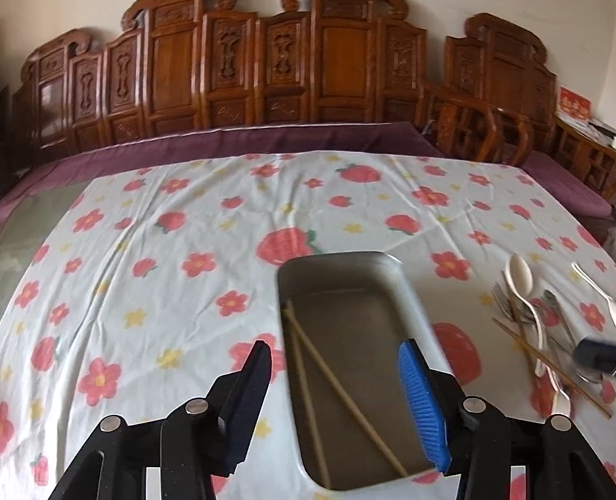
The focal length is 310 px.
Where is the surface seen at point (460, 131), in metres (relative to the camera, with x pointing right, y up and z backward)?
(0.485, 0.397, -0.854)

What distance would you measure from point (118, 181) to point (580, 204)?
1405 millimetres

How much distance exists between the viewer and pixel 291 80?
1087mm

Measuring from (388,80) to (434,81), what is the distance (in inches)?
9.70

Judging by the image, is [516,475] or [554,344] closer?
[516,475]

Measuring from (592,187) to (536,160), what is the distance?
33.4 centimetres

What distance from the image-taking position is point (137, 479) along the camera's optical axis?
5.6 centimetres

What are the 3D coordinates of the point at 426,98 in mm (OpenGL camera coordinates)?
(467, 631, -1076)

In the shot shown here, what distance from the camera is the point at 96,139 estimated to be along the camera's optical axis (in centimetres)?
109.4

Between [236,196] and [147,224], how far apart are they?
15.3 cm

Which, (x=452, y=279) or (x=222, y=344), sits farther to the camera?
(x=452, y=279)

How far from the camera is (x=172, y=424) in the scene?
0.068 m

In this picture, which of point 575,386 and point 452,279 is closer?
point 575,386

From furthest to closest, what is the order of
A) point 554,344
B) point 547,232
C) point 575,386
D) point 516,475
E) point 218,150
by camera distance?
point 218,150 > point 547,232 > point 554,344 > point 575,386 > point 516,475

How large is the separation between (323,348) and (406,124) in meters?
1.138

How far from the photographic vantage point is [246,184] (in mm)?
514

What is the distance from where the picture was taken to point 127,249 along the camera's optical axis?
1.275 ft

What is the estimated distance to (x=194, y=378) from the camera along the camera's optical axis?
24.8 centimetres

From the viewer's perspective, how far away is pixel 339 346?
276 millimetres

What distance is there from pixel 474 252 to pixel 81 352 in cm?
51.4

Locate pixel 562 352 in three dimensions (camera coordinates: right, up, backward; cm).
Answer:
(29.5, -11.6, -25.0)

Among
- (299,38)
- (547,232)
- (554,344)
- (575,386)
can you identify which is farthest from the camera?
(299,38)

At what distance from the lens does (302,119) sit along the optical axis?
1165 millimetres
